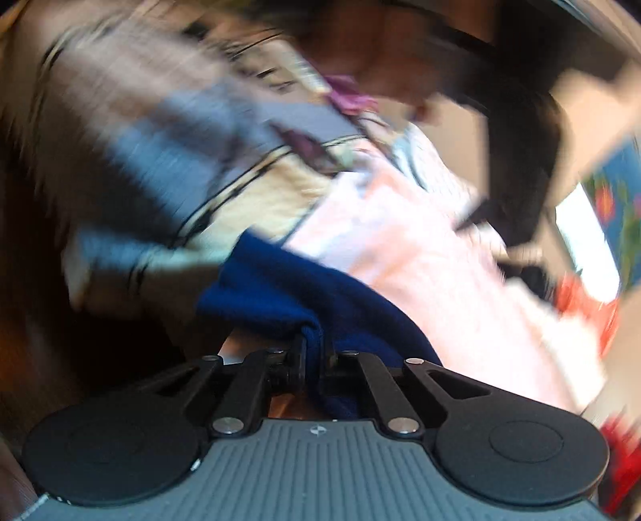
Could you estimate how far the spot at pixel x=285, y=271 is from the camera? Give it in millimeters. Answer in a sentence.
The depth is 157 millimeters.
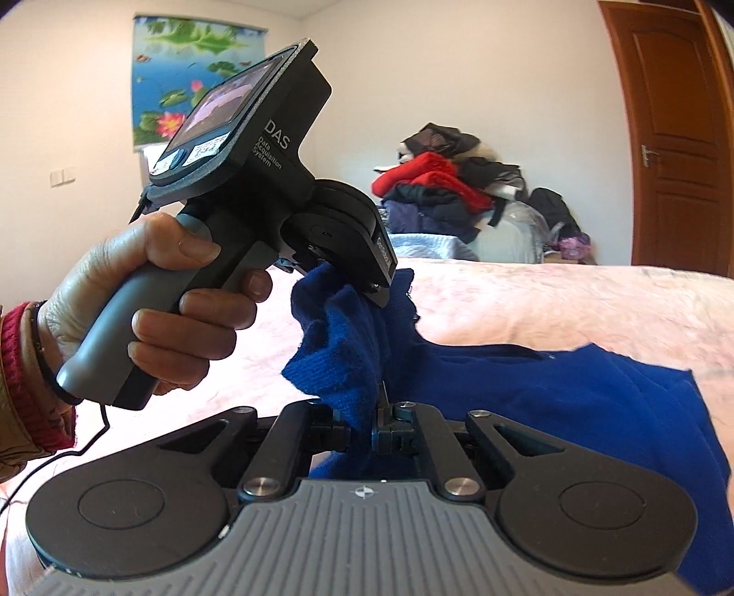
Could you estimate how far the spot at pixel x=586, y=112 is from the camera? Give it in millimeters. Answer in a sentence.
The depth is 1667 millimeters.
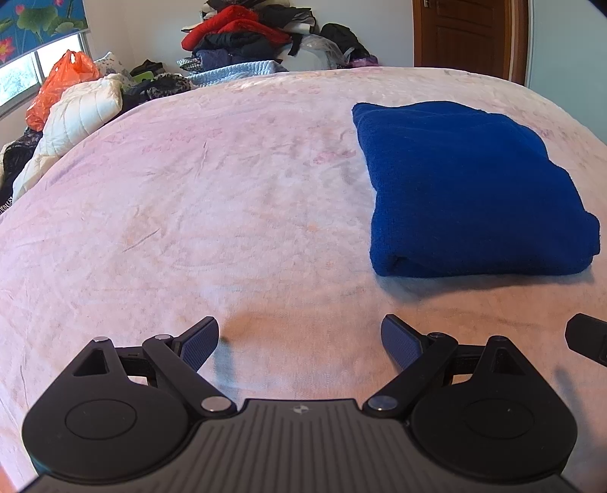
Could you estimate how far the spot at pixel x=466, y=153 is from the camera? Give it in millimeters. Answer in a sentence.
The depth is 191 millimeters.
